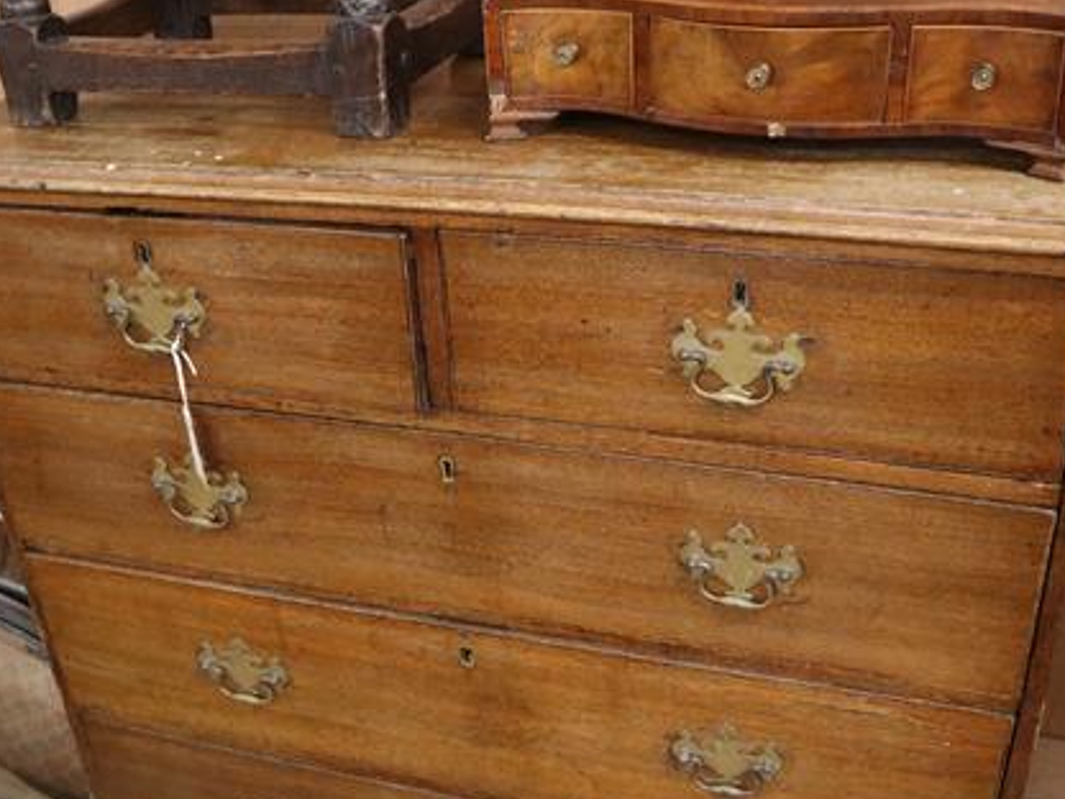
- breadth of the brass hardware located at (738, 357) (meters): 0.10
